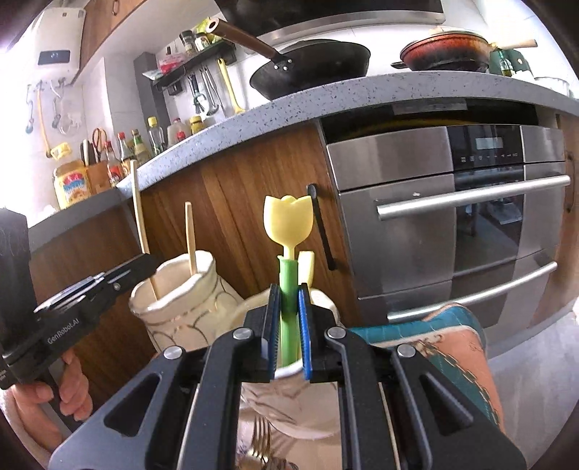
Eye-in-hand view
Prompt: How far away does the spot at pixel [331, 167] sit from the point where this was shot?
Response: approximately 32.8 cm

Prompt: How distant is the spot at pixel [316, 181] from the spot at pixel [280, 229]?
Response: approximately 23.5 cm

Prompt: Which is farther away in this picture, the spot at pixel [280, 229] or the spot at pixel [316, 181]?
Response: the spot at pixel [316, 181]

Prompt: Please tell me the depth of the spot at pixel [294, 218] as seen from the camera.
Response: approximately 12.1 cm

